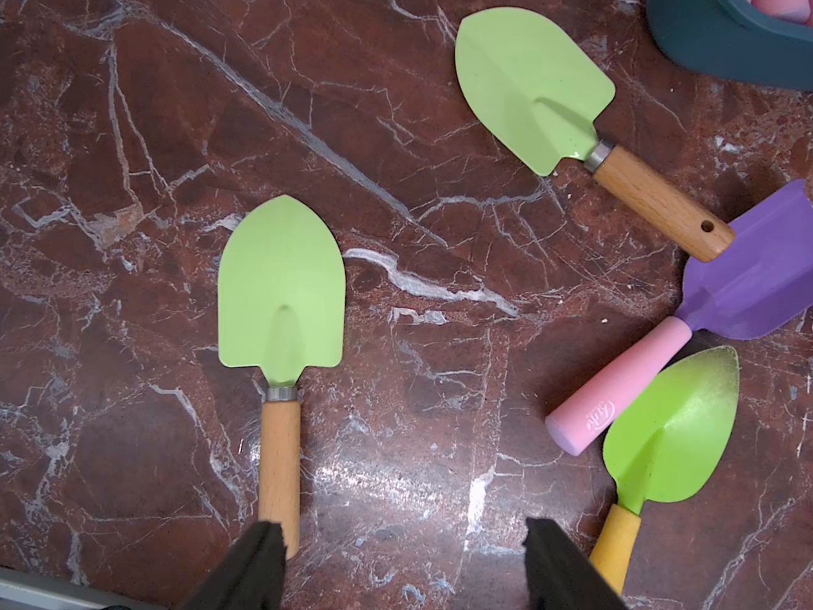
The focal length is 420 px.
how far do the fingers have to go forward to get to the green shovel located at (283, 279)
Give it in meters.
0.168m in the pointing direction.
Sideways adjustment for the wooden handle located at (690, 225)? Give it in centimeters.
Roughly 16.0cm to the right.
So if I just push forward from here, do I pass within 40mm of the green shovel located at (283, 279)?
No
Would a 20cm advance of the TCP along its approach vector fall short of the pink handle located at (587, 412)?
No
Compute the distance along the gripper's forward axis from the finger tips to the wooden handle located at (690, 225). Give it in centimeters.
Close to 16.2cm.
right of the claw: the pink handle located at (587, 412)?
Yes
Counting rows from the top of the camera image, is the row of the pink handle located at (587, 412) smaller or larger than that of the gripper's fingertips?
The row number is smaller for the pink handle located at (587, 412).
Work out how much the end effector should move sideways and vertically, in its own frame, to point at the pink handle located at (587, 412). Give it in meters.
It's 0.106m to the right and 0.070m down.
